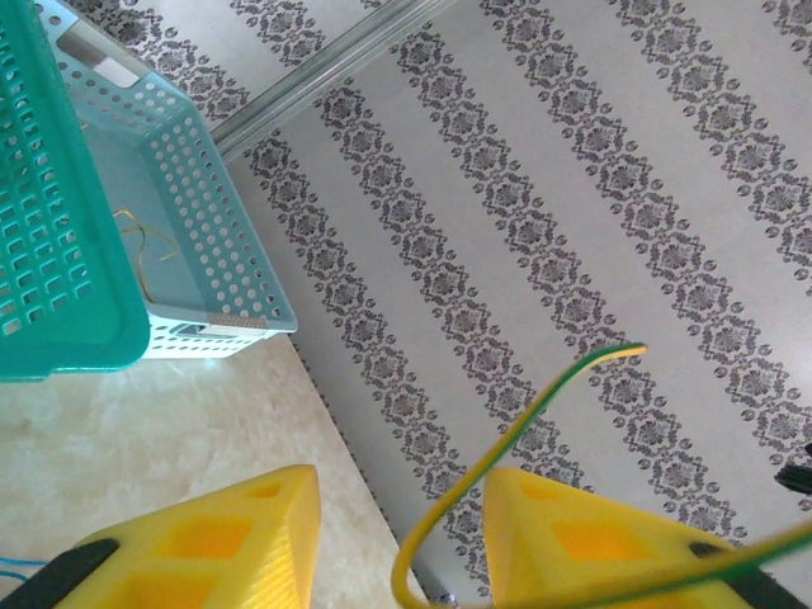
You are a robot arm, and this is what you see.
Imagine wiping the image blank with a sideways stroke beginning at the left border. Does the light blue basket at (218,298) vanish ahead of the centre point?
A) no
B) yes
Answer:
B)
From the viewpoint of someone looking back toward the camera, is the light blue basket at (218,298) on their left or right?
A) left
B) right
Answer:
B)
